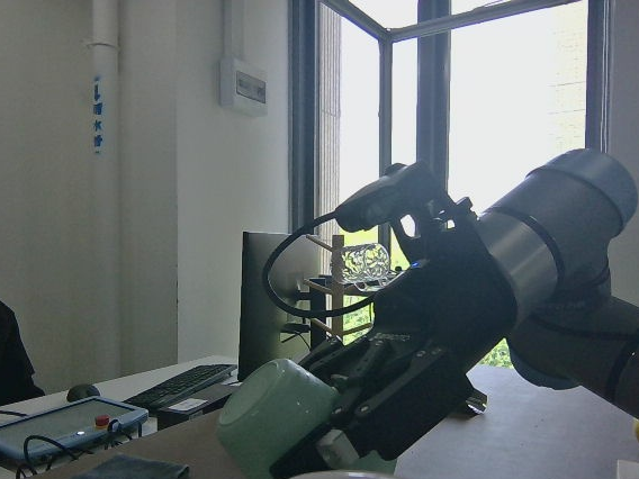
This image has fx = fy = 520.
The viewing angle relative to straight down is 90°.
